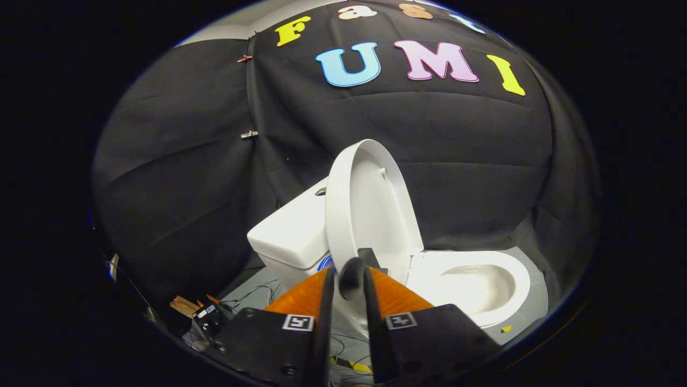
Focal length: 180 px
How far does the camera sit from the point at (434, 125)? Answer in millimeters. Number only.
629
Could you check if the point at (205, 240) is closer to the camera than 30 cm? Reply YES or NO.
NO
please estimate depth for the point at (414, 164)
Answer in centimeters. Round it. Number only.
75
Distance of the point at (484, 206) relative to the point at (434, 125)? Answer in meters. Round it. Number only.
0.53
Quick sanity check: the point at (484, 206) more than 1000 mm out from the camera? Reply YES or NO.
NO
